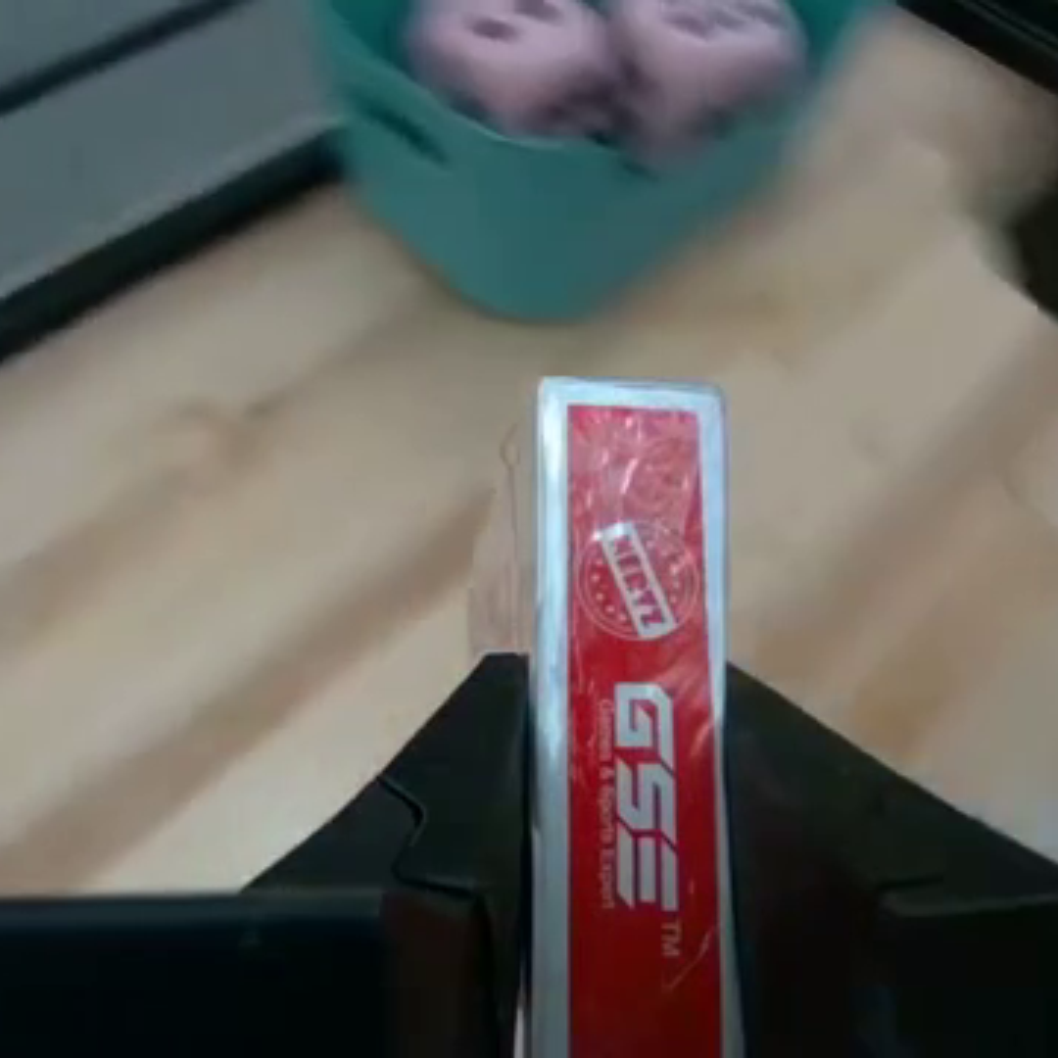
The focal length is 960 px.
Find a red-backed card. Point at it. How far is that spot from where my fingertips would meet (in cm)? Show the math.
Where the fingertips would meet: pixel (614, 704), depth: about 11.0 cm
Red-backed card: pixel (633, 968), depth: about 8.0 cm
Forward = object depth - fingertip depth = 8.0 - 11.0 = -3.0 cm
Right of the fingertips: about -0.1 cm
Down from the fingertips: about 1.7 cm
Distance = sqrt(forward^2 + right^2 + down^2) = sqrt((-3.0)^2 + (-0.1)^2 + 1.7^2) = 3.4 cm
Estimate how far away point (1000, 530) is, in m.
0.440
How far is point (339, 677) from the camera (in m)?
0.380
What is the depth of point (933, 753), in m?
0.381
